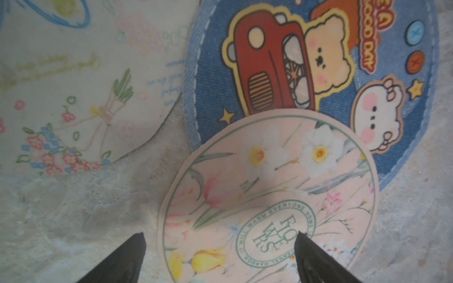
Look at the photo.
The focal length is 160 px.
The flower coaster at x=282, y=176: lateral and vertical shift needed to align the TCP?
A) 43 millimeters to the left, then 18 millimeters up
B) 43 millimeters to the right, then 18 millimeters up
B
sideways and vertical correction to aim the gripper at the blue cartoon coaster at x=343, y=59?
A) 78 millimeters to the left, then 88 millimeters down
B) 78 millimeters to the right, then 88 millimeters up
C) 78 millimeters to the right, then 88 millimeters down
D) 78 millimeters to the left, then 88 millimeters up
B
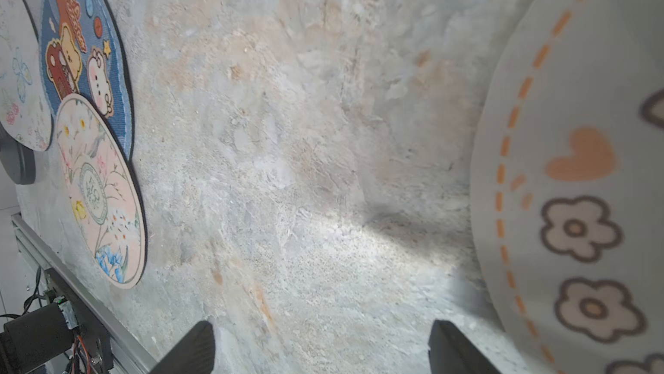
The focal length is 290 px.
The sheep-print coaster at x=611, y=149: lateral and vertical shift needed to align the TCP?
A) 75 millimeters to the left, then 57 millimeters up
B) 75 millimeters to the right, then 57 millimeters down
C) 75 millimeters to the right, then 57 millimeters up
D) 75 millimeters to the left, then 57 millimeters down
C
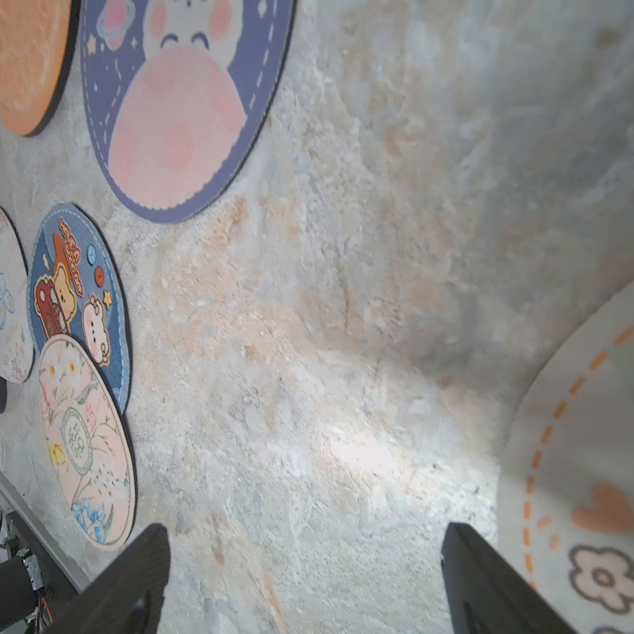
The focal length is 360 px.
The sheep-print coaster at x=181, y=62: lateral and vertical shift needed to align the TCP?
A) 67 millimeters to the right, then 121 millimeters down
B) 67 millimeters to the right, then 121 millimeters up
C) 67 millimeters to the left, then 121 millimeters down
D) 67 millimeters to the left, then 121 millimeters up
D
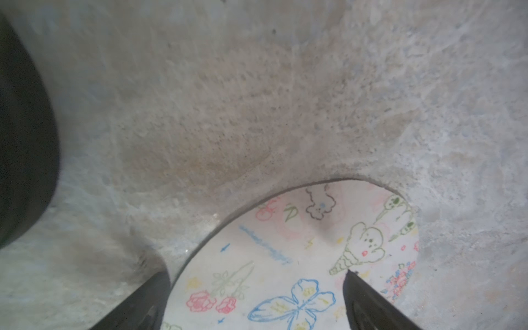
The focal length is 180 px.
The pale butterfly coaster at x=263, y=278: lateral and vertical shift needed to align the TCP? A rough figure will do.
2 millimeters to the right, then 17 millimeters down
